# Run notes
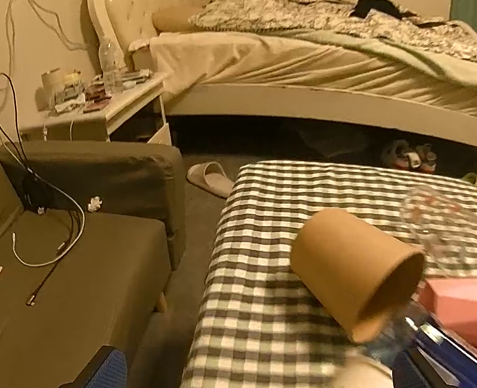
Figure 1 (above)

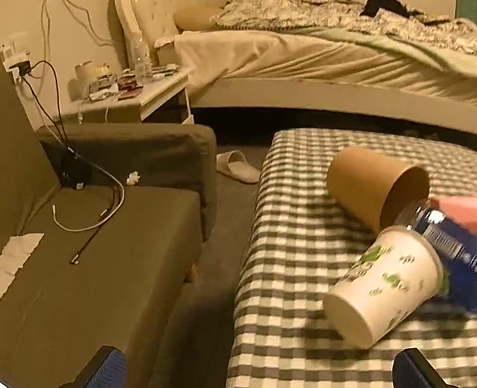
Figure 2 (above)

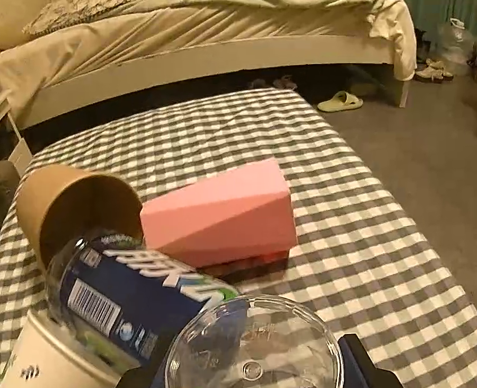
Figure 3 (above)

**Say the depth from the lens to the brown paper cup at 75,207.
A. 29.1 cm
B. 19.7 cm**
B

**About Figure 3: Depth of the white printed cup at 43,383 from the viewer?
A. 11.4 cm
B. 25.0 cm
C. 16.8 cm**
A

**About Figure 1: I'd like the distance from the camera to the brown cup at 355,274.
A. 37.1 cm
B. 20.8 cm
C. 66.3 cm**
B

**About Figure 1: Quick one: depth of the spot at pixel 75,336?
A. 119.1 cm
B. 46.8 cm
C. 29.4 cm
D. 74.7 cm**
B

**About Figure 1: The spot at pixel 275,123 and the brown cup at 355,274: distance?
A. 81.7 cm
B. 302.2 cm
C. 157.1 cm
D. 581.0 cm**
C

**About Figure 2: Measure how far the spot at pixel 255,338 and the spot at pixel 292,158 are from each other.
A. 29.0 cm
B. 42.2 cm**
A

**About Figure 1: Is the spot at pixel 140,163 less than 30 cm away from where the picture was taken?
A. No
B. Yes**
A

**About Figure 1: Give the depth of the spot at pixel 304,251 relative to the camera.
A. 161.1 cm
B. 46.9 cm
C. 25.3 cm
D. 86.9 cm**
C

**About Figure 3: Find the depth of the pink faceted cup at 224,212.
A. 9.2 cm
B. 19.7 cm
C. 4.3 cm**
B

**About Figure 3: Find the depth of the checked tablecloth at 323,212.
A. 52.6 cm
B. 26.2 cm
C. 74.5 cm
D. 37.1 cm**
B

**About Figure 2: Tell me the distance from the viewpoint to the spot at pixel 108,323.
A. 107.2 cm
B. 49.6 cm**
B

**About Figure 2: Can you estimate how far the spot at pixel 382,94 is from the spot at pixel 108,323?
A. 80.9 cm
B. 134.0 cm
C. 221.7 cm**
B

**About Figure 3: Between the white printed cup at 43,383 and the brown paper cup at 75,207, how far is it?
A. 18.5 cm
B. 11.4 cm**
B

